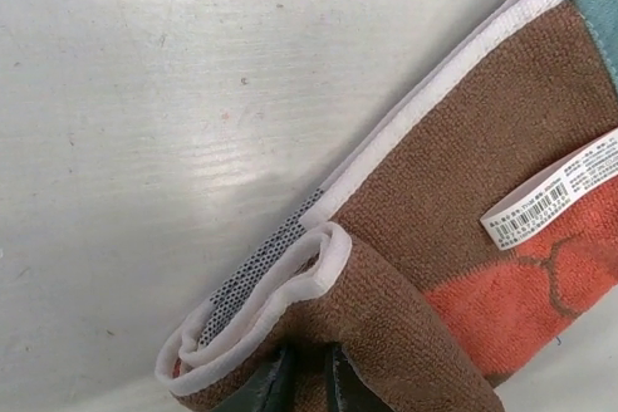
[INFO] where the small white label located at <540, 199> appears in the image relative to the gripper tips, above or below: above
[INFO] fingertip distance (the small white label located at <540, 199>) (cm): 9.2
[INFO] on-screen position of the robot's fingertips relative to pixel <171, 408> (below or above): above
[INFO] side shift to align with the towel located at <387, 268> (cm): 2.2 to the right
